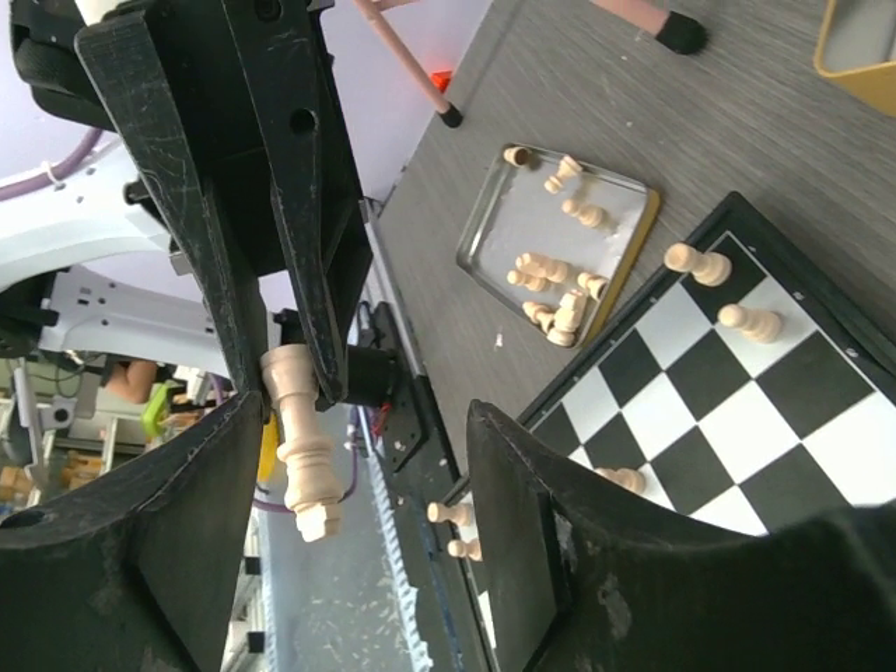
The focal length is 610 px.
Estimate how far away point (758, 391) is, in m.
0.280
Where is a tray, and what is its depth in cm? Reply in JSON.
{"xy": [520, 223], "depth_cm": 50.5}
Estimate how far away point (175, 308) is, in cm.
53.2
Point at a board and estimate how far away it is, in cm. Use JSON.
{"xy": [783, 430], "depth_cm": 26.7}
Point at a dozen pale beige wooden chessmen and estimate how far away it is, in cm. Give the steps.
Location: (709, 266)
Edges: (665, 256), (729, 274)
Size in the image = √((729 − 665)² + (274 − 256)²) = 66 px
True size ≈ 3.5 cm
Depth = focal length × true size / size in the image = 610 × 3.5 / 66 = 32.3 cm
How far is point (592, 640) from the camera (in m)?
0.062
